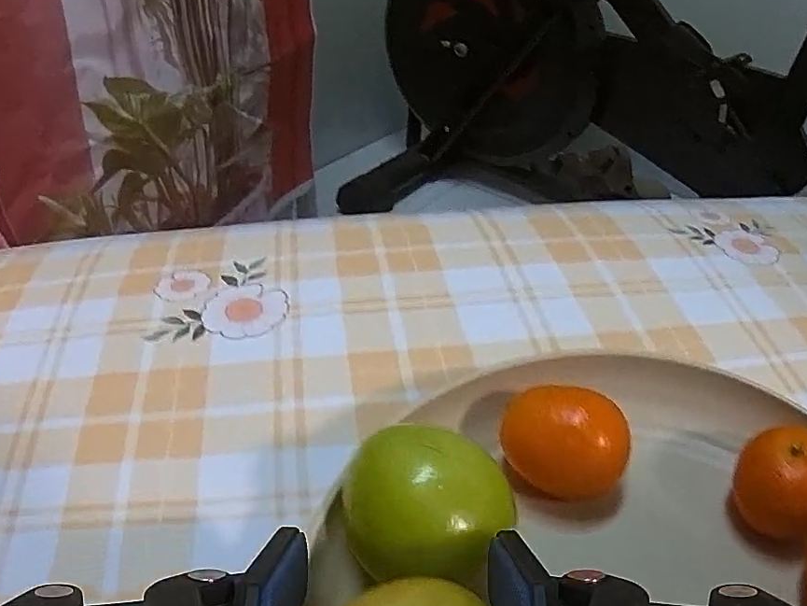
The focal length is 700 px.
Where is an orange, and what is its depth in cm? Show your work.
Position in the image: (565, 441)
Edge pixels: (501, 442), (630, 442)
Size in the image = 630 - 501 = 129 px
Real size ≈ 4.0 cm
Depth = focal length · real size / size in the image = 700 · 4.0 / 129 = 21.7 cm
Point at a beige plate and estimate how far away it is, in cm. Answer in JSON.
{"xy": [669, 533], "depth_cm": 20.7}
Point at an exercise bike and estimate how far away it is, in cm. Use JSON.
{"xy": [503, 57], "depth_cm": 114.6}
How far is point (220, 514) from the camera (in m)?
0.220
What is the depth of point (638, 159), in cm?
127.8
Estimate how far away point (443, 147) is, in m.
1.342
